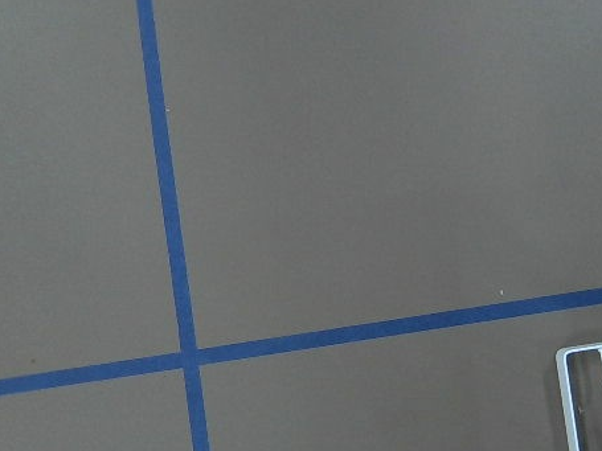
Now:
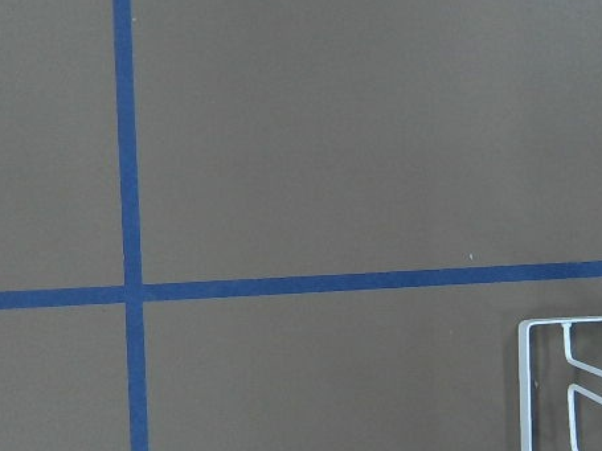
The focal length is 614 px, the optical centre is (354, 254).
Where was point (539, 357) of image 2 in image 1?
[580, 384]
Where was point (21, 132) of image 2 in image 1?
[78, 222]
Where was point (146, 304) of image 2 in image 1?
[202, 368]
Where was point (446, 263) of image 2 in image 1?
[479, 301]
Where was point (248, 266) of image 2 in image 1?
[291, 323]
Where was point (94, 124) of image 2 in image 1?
[142, 208]
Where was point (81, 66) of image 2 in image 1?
[125, 157]
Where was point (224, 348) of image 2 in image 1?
[277, 402]
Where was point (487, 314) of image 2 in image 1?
[524, 346]
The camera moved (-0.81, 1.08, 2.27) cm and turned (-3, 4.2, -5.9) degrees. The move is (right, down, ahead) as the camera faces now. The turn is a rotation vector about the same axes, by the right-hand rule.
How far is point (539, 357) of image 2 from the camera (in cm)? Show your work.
Match in image 1: (580, 384)
Lens distortion: small
Corrected for the turn = (580, 384) rotated by (3, -4.2, 5.9) degrees = (516, 368)
Disparity in x = 516 − 539 = -23 px
Pixels from centre = 516 − 354 = 162 px
Depth = (focal length × move right − pixels from centre × move ahead) / disparity = (614 × (-0.81) − 162 × 2.27) / (-23) = (-497.34 − 367.74) / (-23) = -865.08 / (-23) = 37.6 cm
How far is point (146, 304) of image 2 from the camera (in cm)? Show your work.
Match in image 1: (202, 368)
Lens distortion: small
Corrected for the turn = (202, 368) rotated by (3, -4.2, 5.9) degrees = (145, 318)
Disparity in y = 318 − 304 = 14 px
Pixels from centre = 318 − 254 = 64 px
Depth = (focal length × move down − pixels from centre × move ahead) / disparity = (614 × 1.08 − 64 × 2.27) / 14 = (663.12 − 145.28) / 14 = 517.84 / 14 = 37.0 cm
